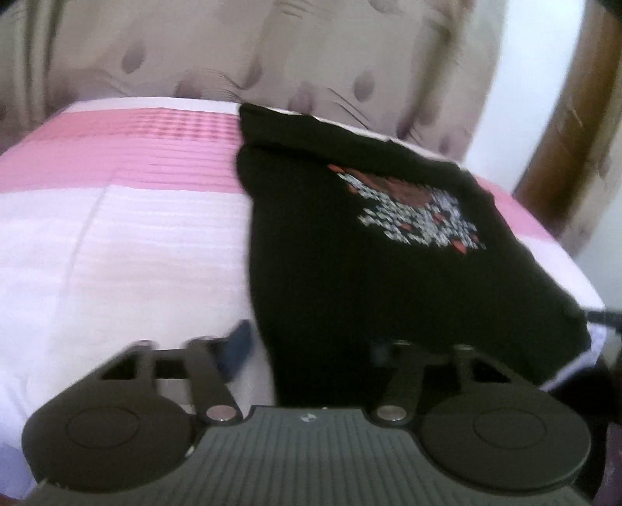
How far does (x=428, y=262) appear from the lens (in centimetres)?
26.6

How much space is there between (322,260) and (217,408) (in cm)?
16.8

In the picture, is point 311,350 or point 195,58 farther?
point 195,58

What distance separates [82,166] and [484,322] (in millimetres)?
440

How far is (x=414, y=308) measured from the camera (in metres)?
0.216

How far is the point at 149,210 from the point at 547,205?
1728 mm

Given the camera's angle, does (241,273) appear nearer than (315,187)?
Yes

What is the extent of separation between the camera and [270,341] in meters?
0.167

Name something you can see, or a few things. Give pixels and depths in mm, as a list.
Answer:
- small black T-shirt [350, 241]: 250 mm

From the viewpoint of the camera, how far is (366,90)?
0.587 metres

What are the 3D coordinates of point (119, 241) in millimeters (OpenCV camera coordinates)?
(-140, -13, 183)

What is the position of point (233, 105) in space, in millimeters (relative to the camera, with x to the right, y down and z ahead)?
(-150, -305, 510)

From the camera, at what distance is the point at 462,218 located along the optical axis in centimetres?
37.9

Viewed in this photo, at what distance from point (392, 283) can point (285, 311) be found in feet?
0.309

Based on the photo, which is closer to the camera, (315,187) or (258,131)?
(315,187)

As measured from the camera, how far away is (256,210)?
25.1cm

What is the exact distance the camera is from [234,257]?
20.5 centimetres

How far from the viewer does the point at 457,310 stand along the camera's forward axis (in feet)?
0.752
